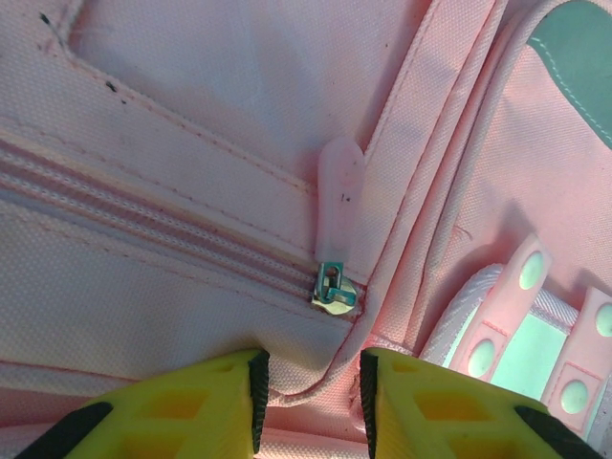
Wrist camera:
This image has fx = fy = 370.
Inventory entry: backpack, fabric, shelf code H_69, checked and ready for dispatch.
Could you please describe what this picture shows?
A yellow and black gripper is in front of a pink fabric bag with a zip, a pale pink pull tab and some green details.
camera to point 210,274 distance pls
87 millimetres
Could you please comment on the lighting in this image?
Bright light with strong shadows
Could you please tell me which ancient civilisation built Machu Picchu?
Machu Picchu was built by the Inca civilisation.
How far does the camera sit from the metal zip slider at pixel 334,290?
99 millimetres
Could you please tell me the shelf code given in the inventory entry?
The shelf code is H_69.
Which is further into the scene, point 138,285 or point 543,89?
point 543,89
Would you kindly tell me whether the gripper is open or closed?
Open
